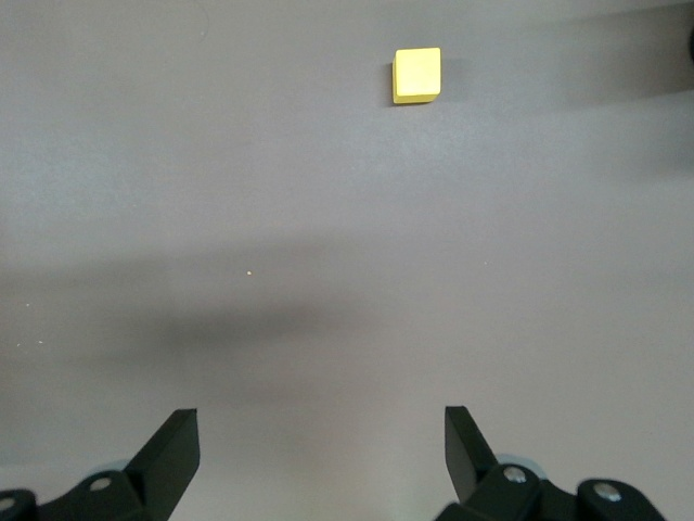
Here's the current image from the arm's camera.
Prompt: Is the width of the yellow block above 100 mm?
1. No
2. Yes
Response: 1

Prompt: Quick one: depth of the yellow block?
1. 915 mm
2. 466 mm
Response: 2

